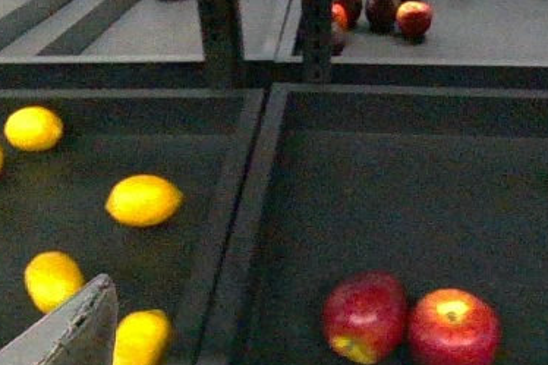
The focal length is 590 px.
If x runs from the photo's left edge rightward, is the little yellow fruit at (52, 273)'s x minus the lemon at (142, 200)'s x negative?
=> Yes.
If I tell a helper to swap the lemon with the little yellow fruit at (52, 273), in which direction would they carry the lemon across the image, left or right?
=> Left.
